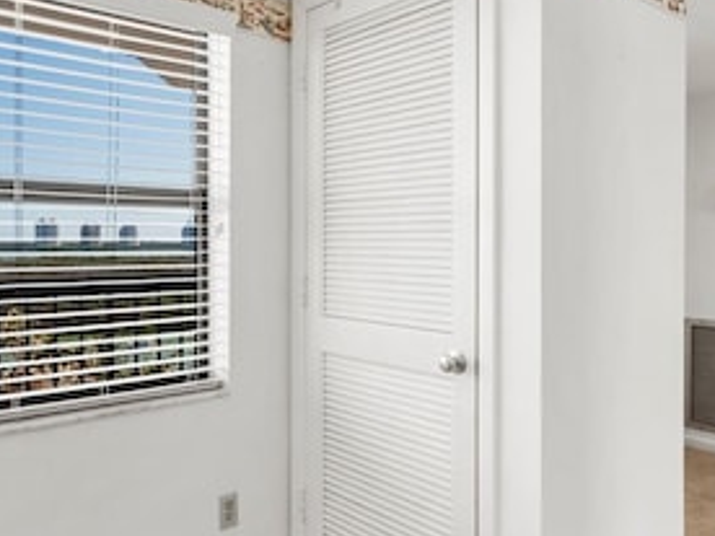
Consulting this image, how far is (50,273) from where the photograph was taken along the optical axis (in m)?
2.09

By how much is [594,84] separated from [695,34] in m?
1.57

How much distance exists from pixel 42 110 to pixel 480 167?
130 centimetres

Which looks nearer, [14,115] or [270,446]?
[14,115]

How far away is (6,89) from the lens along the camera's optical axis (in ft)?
6.54

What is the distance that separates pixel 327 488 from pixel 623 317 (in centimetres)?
117

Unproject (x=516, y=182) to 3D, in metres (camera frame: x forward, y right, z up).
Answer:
(1.95, 0.42, 0.23)

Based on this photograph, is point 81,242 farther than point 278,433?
No

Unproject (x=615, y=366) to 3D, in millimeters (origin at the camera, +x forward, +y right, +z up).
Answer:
(2169, 747, -288)

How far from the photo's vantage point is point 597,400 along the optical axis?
211 cm

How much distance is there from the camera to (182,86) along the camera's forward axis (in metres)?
2.40

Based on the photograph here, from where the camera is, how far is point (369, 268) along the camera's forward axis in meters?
2.38

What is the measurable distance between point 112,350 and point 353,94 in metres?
1.16

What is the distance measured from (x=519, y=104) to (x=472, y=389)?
801mm

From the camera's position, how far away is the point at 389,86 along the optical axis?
228 centimetres

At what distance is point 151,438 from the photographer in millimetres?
2315

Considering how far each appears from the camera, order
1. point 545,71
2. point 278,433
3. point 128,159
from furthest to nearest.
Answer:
1. point 278,433
2. point 128,159
3. point 545,71

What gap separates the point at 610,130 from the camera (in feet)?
6.94

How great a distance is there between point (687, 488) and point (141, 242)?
328 centimetres

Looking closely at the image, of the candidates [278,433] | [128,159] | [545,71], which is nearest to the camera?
[545,71]

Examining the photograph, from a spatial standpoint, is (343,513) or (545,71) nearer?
(545,71)

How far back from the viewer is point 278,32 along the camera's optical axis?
2.61 m

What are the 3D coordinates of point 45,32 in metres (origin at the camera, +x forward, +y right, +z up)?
(2.07, -0.94, 0.71)
